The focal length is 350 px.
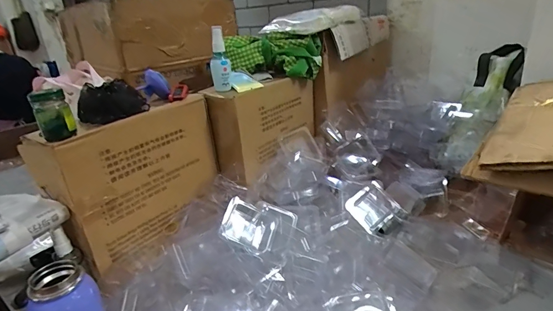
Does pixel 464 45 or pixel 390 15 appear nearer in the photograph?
pixel 464 45

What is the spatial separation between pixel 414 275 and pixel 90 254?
1.701 feet

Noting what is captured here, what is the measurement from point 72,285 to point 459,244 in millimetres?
593

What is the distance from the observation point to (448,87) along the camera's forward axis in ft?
2.89

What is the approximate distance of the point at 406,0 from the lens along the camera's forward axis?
0.98 meters

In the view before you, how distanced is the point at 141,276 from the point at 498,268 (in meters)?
0.57

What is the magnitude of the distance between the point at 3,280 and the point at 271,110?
0.60 metres

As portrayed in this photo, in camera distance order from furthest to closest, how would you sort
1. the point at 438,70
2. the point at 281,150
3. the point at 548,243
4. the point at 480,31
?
1. the point at 438,70
2. the point at 480,31
3. the point at 281,150
4. the point at 548,243

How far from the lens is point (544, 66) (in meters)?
0.75

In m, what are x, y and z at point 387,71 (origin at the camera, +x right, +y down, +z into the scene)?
(0.327, -0.249, 1.020)

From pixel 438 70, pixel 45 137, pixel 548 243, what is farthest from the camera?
pixel 438 70

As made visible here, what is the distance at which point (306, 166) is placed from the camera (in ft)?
2.39

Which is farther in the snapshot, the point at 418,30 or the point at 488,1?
the point at 418,30

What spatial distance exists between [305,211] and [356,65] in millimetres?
468

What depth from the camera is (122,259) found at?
57.6 cm

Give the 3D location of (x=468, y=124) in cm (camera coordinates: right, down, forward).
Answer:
(46.1, -7.4, 83.2)

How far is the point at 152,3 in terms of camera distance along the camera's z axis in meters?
0.78

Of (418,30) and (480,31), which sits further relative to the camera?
(418,30)

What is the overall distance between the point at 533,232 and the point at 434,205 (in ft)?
0.55

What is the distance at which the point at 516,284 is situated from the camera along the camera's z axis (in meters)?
0.53

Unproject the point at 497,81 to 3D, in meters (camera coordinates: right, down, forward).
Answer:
(0.520, -0.175, 0.814)

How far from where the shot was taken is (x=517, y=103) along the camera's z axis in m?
0.61

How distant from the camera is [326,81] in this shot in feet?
2.76
